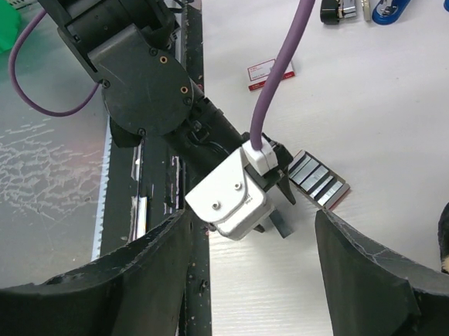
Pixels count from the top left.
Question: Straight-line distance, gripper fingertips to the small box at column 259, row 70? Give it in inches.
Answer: 14.8

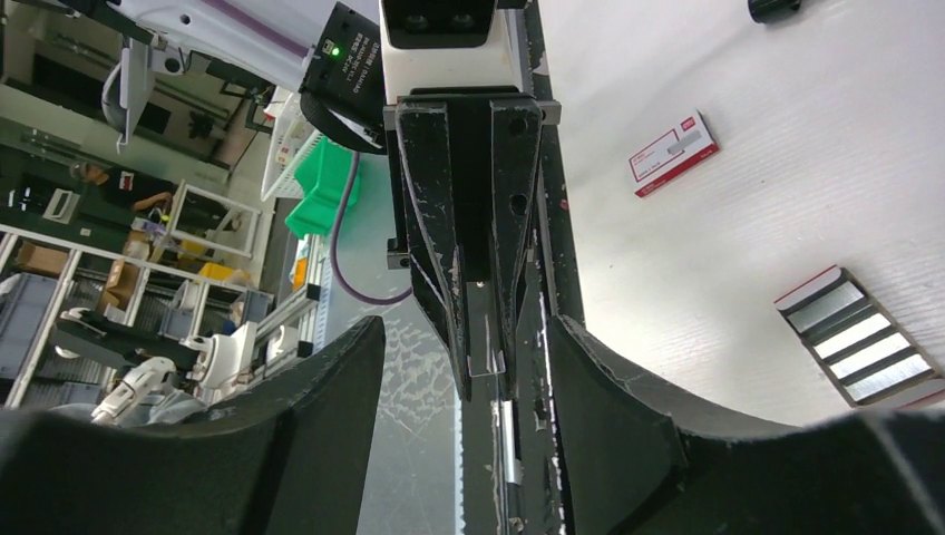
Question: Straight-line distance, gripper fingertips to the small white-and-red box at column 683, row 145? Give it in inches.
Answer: 11.6

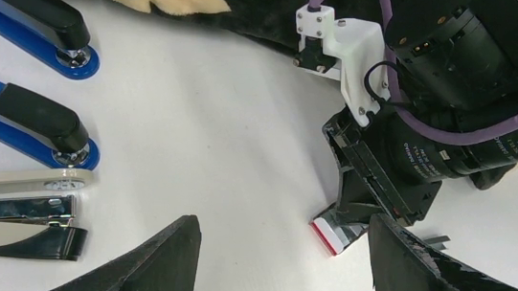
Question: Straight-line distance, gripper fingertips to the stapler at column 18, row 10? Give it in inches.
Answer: 12.2

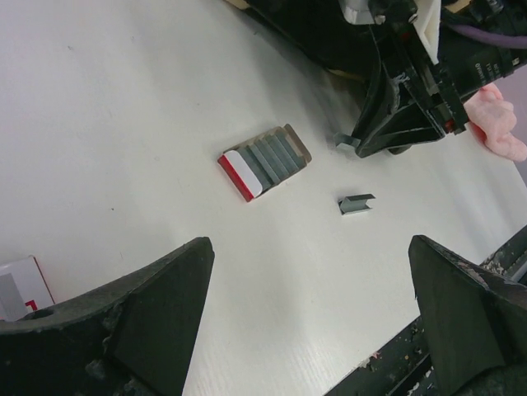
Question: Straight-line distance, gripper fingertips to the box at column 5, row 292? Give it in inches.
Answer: 5.2

